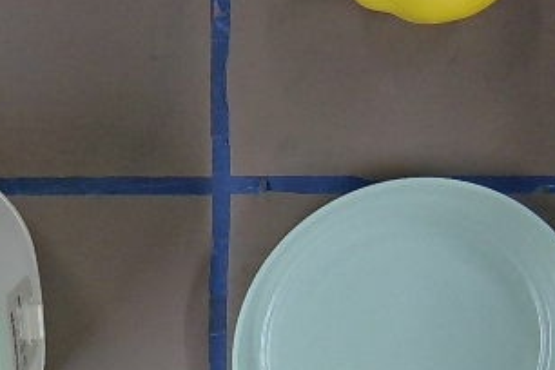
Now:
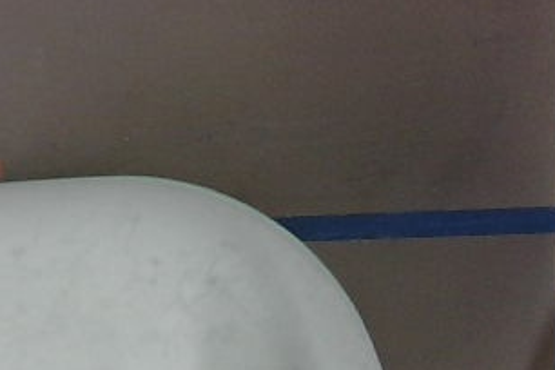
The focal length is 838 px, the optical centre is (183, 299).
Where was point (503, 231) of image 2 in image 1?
[172, 192]
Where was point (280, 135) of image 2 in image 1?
[16, 117]
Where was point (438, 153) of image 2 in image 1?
[127, 135]
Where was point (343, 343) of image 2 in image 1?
out of view
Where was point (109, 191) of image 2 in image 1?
out of view
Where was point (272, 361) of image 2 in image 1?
out of view
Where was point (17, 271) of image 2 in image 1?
out of view
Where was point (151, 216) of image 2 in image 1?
out of view
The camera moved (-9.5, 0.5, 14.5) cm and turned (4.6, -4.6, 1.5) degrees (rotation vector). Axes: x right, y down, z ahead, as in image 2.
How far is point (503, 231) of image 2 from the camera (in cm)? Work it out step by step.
Match in image 1: (172, 192)
Lens distortion: small
Corrected for the turn = (172, 192) rotated by (-4.6, 4.6, -1.5) degrees = (237, 259)
Disparity in x = 237 - 503 = -266 px
Pixels from centre = 237 - 183 = 54 px
Depth = (focal length * move right - pixels from centre * move ahead) / disparity = (838 * (-9.5) - 54 * 14.5) / (-266) = (-7961 - 783) / (-266) = -8744 / (-266) = 32.9 cm
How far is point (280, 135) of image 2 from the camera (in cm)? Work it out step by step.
Match in image 1: (16, 117)
Lens distortion: small
Corrected for the turn = (16, 117) rotated by (-4.6, 4.6, -1.5) degrees = (83, 192)
Disparity in x = 83 - 280 = -197 px
Pixels from centre = 83 - 183 = -100 px
Depth = (focal length * move right - pixels from centre * move ahead) / disparity = (838 * (-9.5) - (-100) * 14.5) / (-197) = (-7961 - (-1450)) / (-197) = -6511 / (-197) = 33.1 cm
